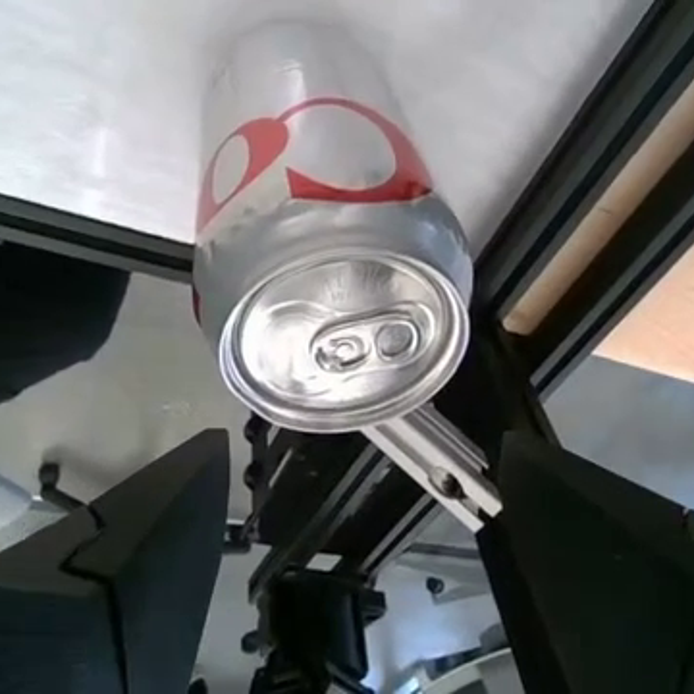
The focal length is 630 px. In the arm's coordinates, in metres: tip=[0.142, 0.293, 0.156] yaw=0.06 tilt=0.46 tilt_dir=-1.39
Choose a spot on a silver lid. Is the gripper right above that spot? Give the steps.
Silver lid: at (347, 334)
Where the gripper would land: (347, 320)
Offset right in the image ≈ 0.000 m
Offset up in the image ≈ -0.003 m
Image right, in the arm's axes = (cos(yaw), sin(yaw)) = (cos(0.06), sin(0.06)) = (0.998, 0.060)
Image up, in the arm's axes = (-sin(yaw), cos(yaw)) = (-0.060, 0.998)
Move = offset right × image right + offset up × image up = 0.000 × (0.998, 0.060) + (-0.003) × (-0.060, 0.998) = (0.000, -0.003) m
Target = tip + move = (0.142, 0.293) + (0.000, -0.003) = (0.142, 0.290) m
Length of the move = √(0.000² + (-0.003)²) = 0.003 m
Lined up (within 0.02 m)? 0.003 < 0.02, so yes
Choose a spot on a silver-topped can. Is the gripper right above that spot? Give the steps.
Silver-topped can: at (334, 272)
Where the gripper would land: (347, 320)
Offset right in the image ≈ -0.003 m
Offset up in the image ≈ 0.012 m
Image right, in the arm's axes = (cos(yaw), sin(yaw)) = (cos(0.06), sin(0.06)) = (0.998, 0.060)
Image up, in the arm's axes = (-sin(yaw), cos(yaw)) = (-0.060, 0.998)
Move = offset right × image right + offset up × image up = -0.003 × (0.998, 0.060) + 0.012 × (-0.060, 0.998) = (-0.004, 0.012) m
Target = tip + move = (0.142, 0.293) + (-0.004, 0.012) = (0.138, 0.305) m
Length of the move = √((-0.004)² + 0.012²) = 0.013 m
Lined up (within 0.02 m)? 0.013 < 0.02, so yes
